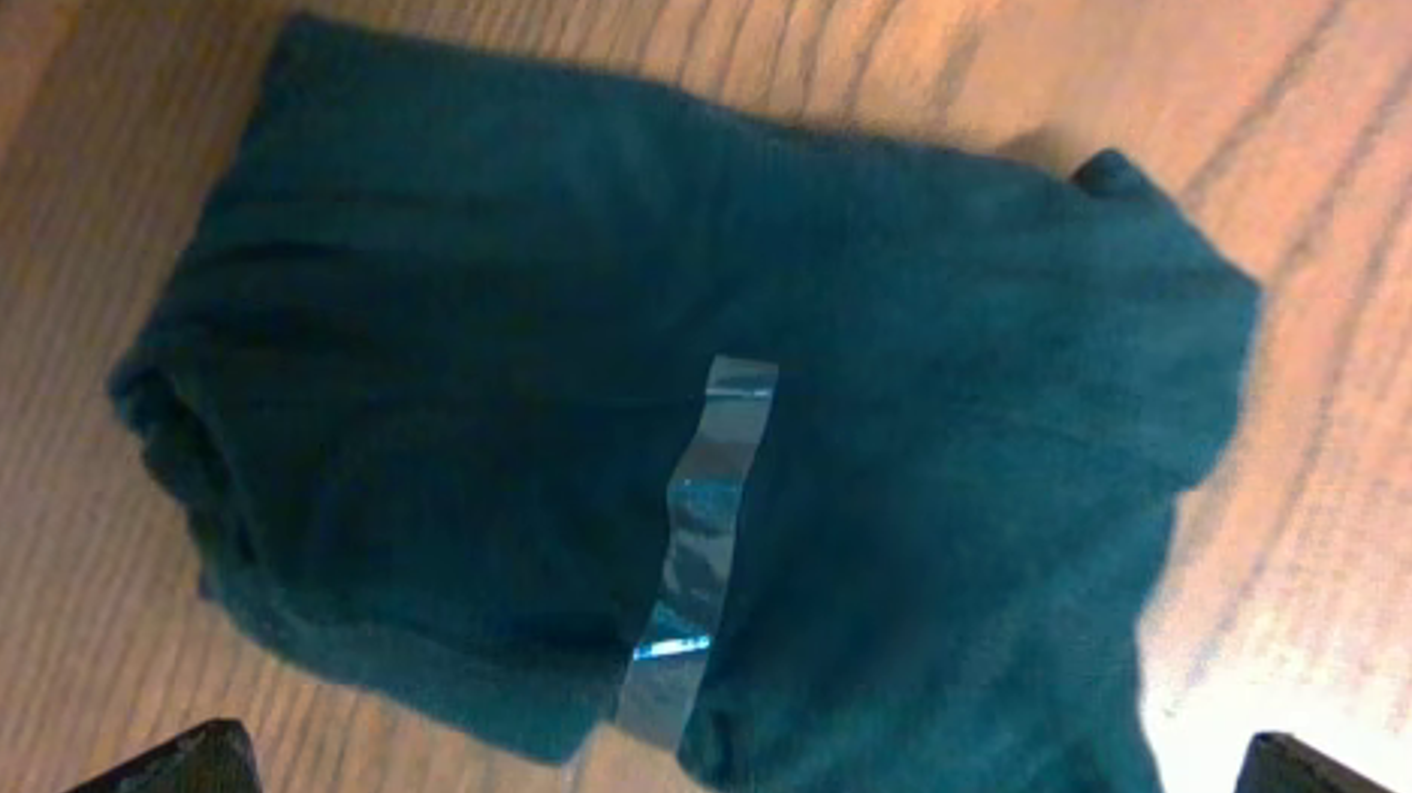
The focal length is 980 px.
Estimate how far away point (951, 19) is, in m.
0.206
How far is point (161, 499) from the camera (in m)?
0.199
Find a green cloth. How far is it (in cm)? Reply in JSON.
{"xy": [502, 230], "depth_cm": 17.1}
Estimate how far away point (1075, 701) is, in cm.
14.9
